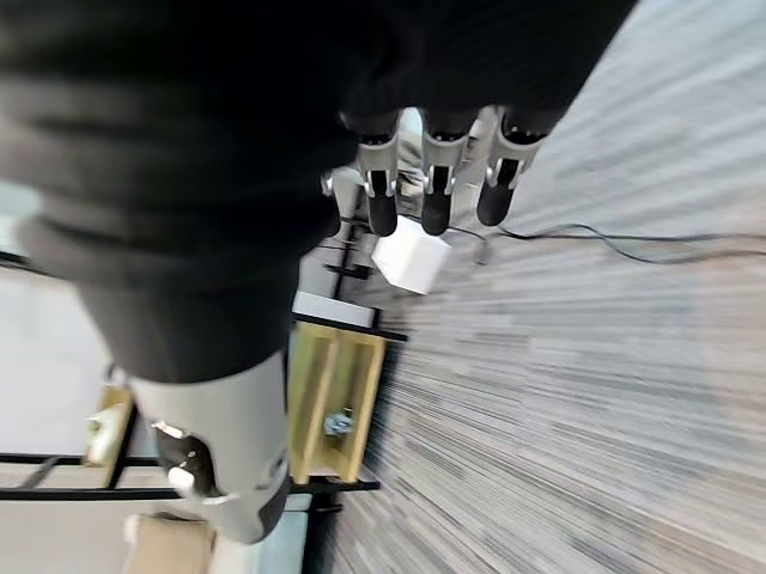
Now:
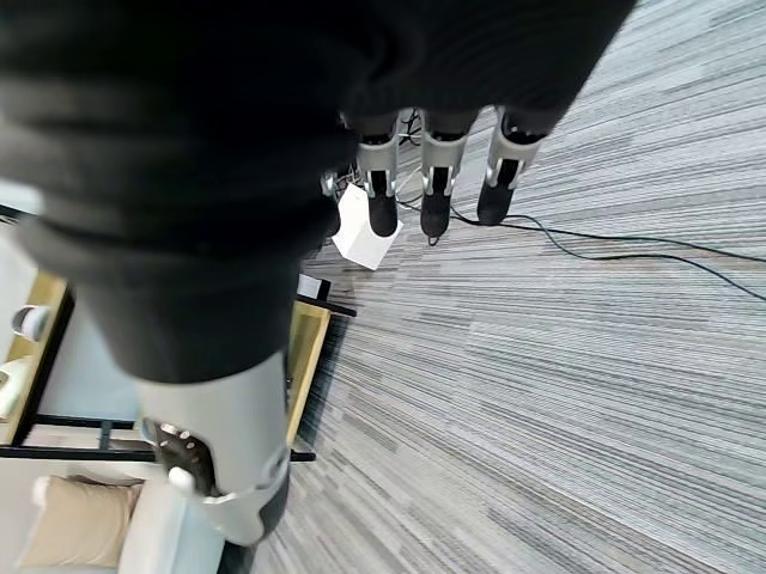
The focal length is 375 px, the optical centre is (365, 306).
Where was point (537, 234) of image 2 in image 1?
[596, 243]
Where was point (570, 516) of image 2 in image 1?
[665, 542]
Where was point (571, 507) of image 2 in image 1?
[665, 533]
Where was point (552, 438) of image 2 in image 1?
[637, 458]
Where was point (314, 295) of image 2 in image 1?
[367, 324]
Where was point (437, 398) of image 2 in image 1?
[503, 421]
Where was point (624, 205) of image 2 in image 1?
[689, 202]
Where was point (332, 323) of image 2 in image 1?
[387, 350]
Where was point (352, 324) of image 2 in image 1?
[406, 349]
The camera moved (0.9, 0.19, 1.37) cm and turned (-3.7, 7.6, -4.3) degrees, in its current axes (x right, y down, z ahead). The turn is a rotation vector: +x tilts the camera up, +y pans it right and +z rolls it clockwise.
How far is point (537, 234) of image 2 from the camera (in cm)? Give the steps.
Same point in image 1: (596, 243)
Lens distortion: small
With the camera's turn undone = (596, 243) rotated by (3.7, -7.6, 4.3) degrees = (539, 238)
Disparity in y = 238 - 234 = 4 px, too small to triangulate
Estimated depth: about 84.9 cm
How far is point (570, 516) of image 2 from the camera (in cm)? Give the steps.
Same point in image 1: (665, 542)
Lens distortion: small
With the camera's turn undone = (665, 542) rotated by (3.7, -7.6, 4.3) degrees = (567, 509)
Disparity in y = 509 - 516 = -7 px, too small to triangulate
Estimated depth: about 64.1 cm
